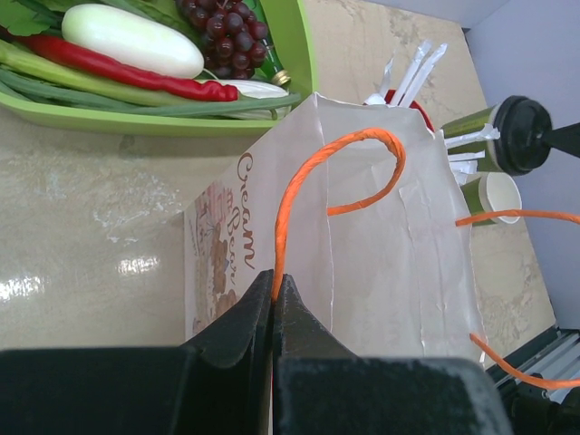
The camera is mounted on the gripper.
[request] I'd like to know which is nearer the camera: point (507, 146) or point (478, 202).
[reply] point (507, 146)
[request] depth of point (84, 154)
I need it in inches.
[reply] around 14.6 inches
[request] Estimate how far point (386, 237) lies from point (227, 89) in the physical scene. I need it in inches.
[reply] around 9.1 inches
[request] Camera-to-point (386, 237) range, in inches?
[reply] around 11.2 inches
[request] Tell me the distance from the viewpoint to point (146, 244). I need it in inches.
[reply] around 15.0 inches
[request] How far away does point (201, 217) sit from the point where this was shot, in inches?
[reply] around 12.9 inches
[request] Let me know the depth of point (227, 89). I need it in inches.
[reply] around 14.9 inches
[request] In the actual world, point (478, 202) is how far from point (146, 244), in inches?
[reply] around 18.6 inches
